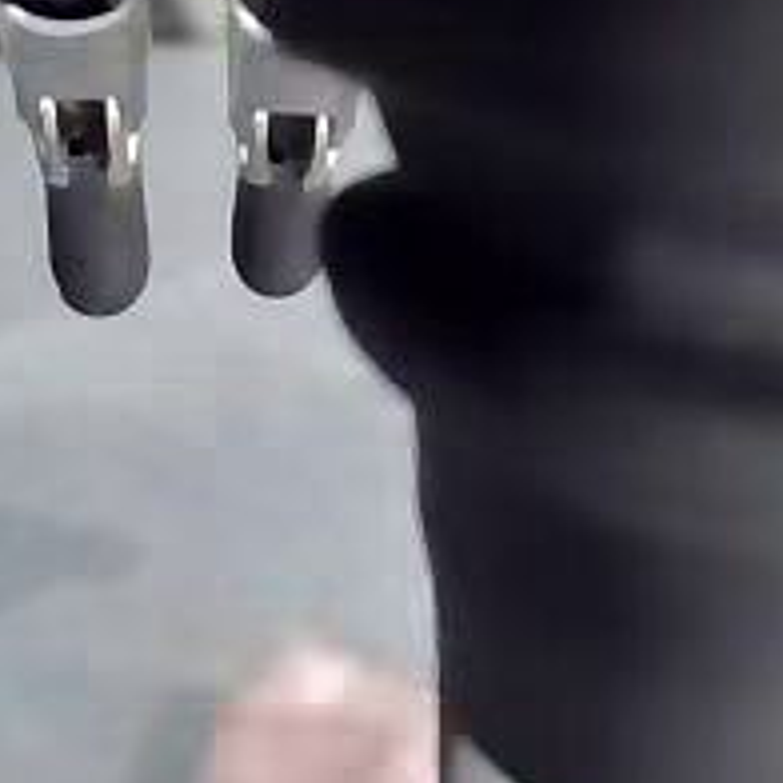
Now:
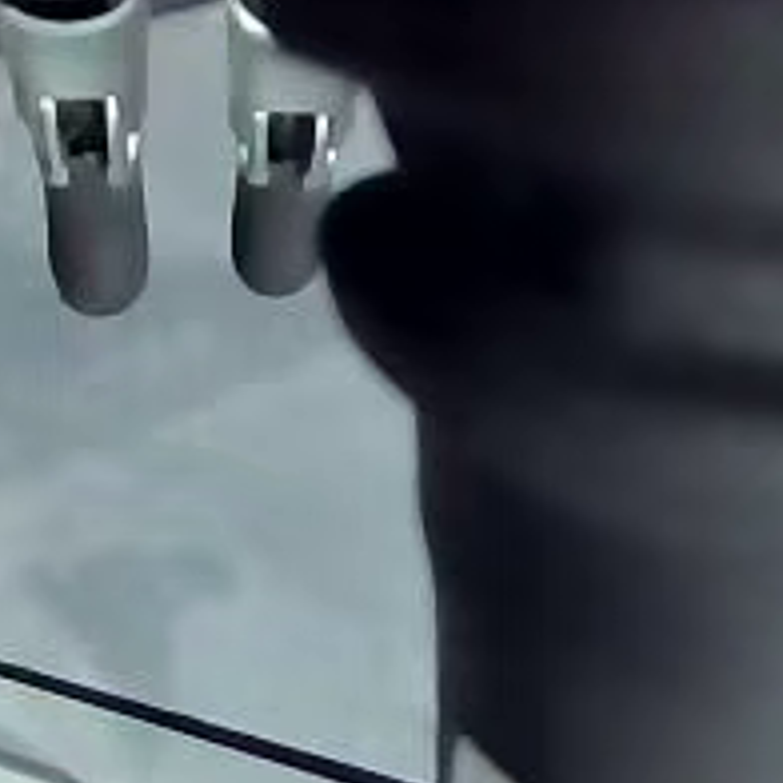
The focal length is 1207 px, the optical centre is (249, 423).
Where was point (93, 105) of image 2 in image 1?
on the gripper
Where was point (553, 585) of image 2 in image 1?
on the gripper
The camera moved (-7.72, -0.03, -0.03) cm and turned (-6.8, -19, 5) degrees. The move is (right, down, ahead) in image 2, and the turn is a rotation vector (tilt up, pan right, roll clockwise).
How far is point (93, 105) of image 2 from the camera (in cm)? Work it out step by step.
In image 1: it moves with the camera, so can't triangulate
Depth ≈ 14.7 cm
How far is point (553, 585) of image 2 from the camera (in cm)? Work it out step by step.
In image 1: it moves with the camera, so can't triangulate
Depth ≈ 6.8 cm
